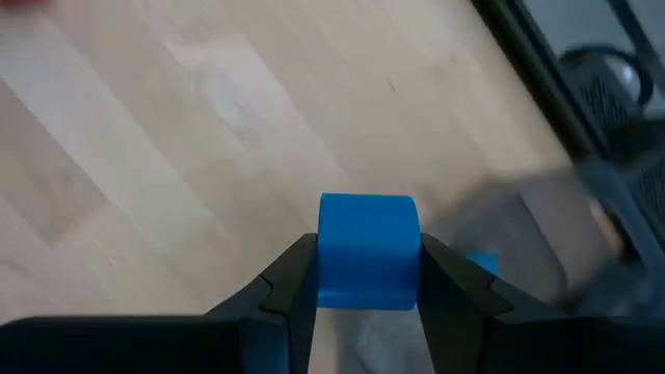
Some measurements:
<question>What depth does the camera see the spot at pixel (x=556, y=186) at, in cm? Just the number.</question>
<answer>27.3</answer>
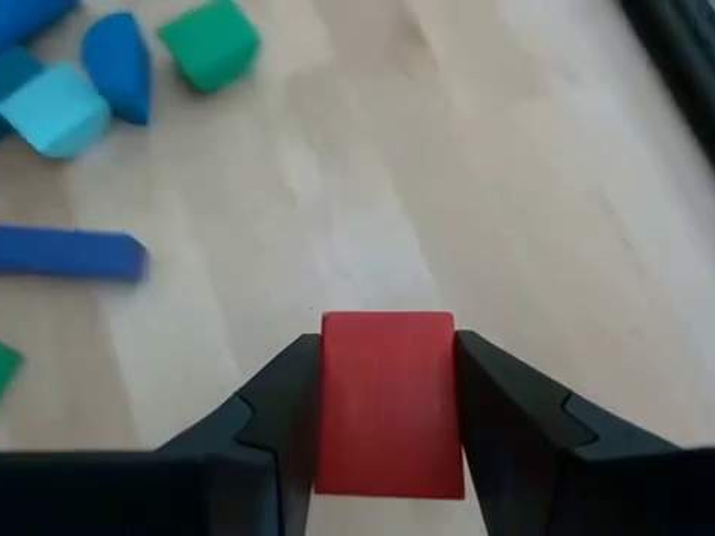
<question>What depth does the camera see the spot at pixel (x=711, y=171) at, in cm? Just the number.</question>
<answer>25.1</answer>
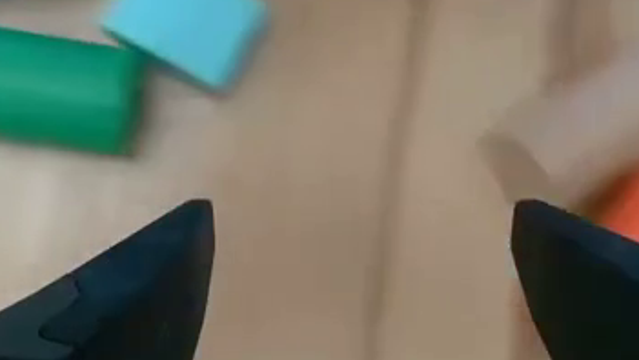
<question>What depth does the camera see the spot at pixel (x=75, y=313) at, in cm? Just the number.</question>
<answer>6.5</answer>
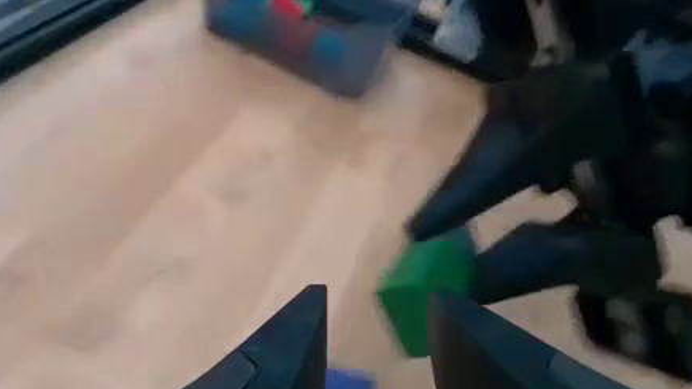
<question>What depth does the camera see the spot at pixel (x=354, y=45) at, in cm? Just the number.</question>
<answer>47.5</answer>
